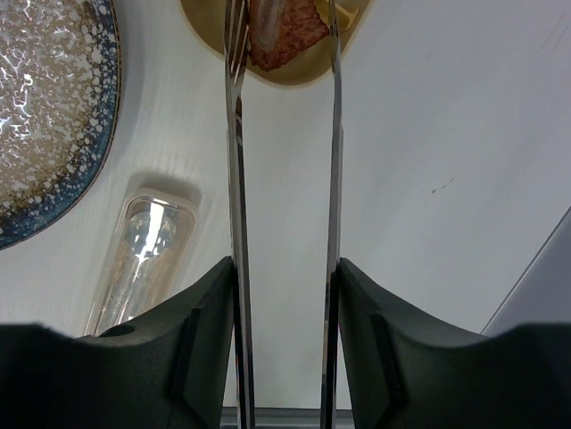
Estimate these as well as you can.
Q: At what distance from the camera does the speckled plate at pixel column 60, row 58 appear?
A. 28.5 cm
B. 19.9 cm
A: B. 19.9 cm
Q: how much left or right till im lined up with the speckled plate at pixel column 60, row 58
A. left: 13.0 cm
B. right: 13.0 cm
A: A. left: 13.0 cm
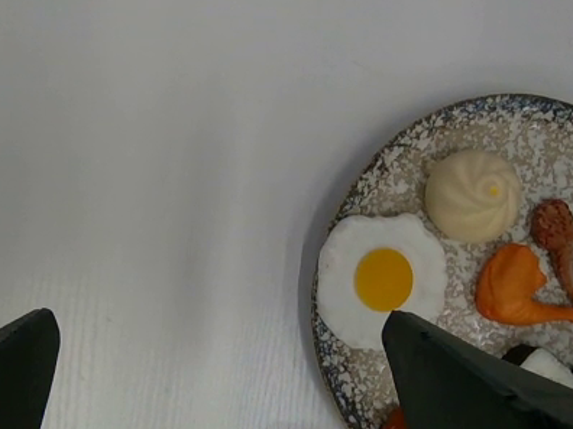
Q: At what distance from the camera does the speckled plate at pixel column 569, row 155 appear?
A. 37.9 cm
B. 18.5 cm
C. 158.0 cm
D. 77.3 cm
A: A. 37.9 cm
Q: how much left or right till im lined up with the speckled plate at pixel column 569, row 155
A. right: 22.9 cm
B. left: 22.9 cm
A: A. right: 22.9 cm
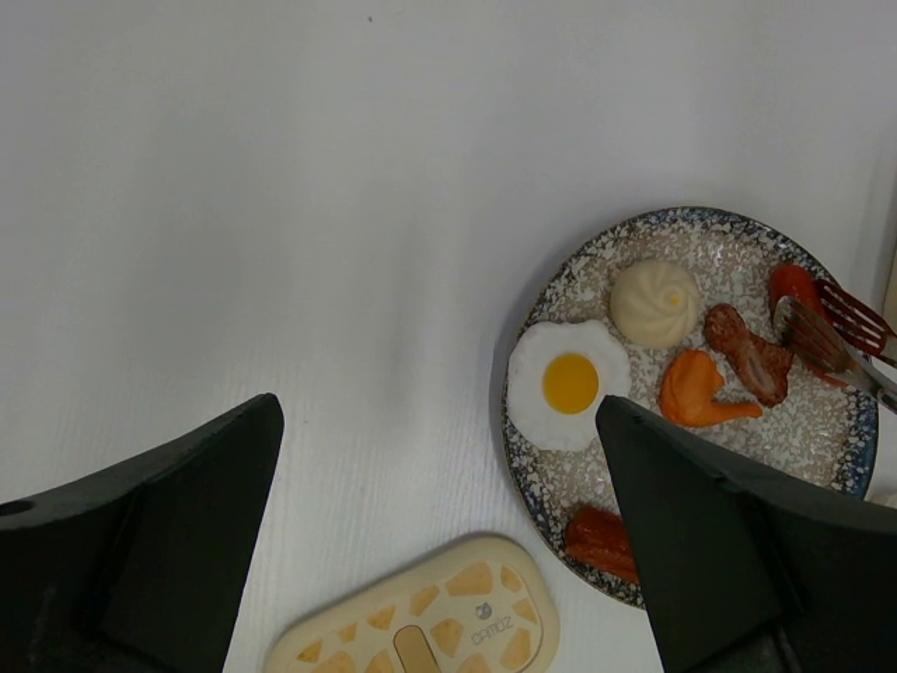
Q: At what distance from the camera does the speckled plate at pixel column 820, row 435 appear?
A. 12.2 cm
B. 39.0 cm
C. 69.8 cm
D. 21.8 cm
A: B. 39.0 cm
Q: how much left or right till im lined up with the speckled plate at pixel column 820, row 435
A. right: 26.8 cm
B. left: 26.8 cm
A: A. right: 26.8 cm
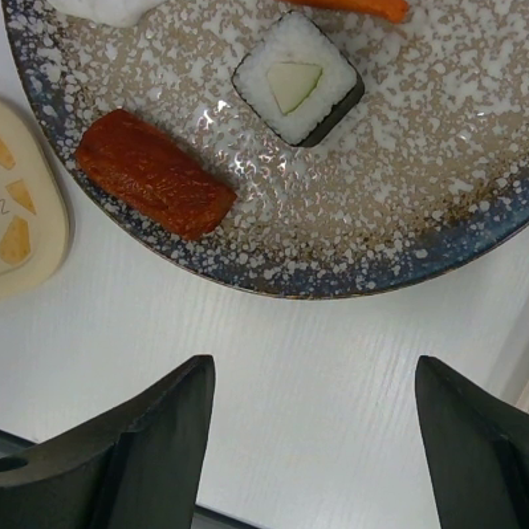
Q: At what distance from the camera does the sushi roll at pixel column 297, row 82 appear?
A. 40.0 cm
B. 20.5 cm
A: B. 20.5 cm
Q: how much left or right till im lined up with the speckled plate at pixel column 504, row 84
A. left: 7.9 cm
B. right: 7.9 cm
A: B. right: 7.9 cm
